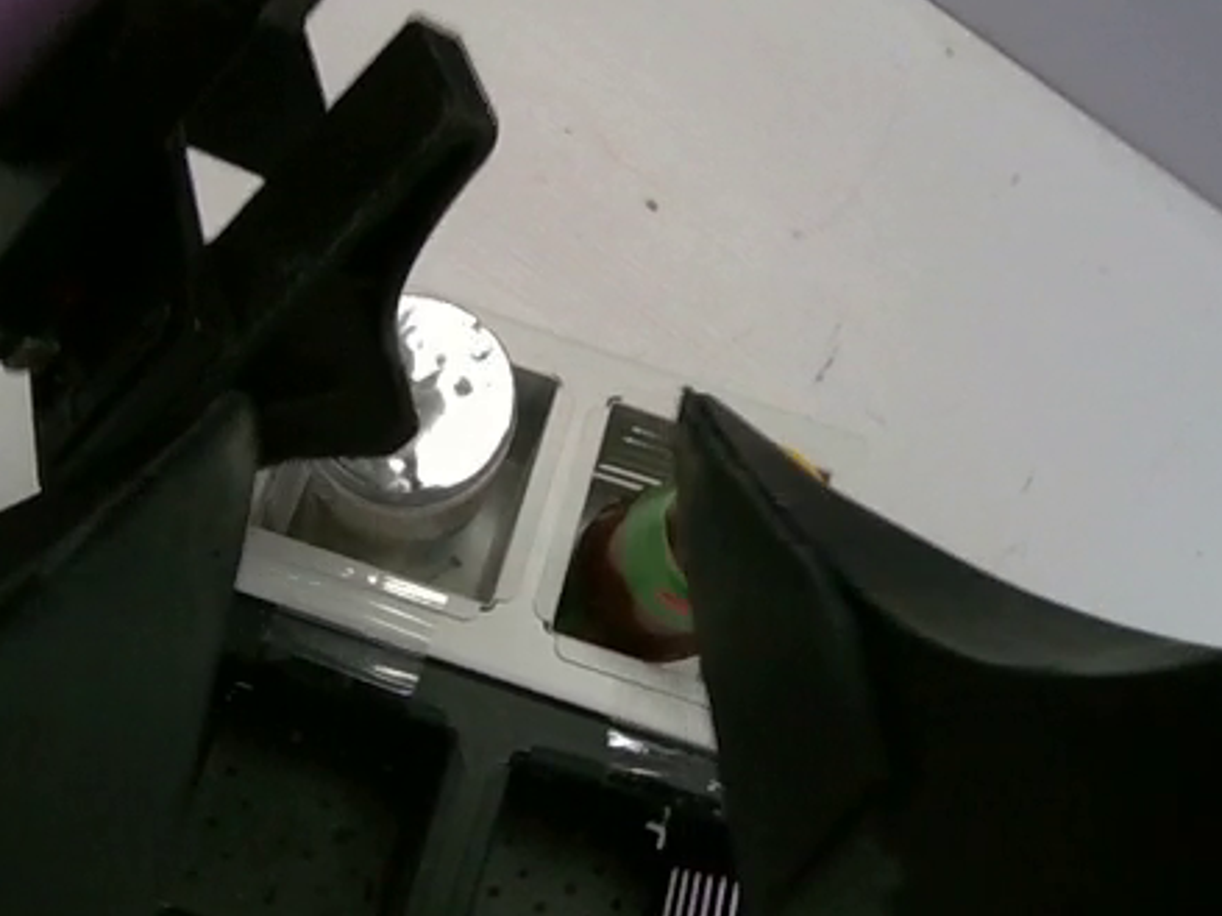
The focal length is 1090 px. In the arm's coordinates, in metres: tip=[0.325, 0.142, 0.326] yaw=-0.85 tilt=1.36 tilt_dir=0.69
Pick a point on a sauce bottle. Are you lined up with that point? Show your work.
Sauce bottle: at (633, 574)
Where the gripper would land if it went straight down: (393, 639)
Error right in the image ≈ 0.062 m
Error up in the image ≈ 0.015 m
Image right, in the arm's axes = (cos(yaw), sin(yaw)) = (cos(-0.85), sin(-0.85)) = (0.660, -0.751)
Image up, in the arm's axes = (-sin(yaw), cos(yaw)) = (0.751, 0.660)
Move = error right × image right + error up × image up = 0.062 × (0.660, -0.751) + 0.015 × (0.751, 0.660) = (0.052, -0.037) m
Goal = tip + move = (0.325, 0.142) + (0.052, -0.037) = (0.377, 0.105) m
Distance to move = √(0.052² + (-0.037)²) = 0.064 m
Lined up (within 0.02 m)? 0.064 ≥ 0.02, so no
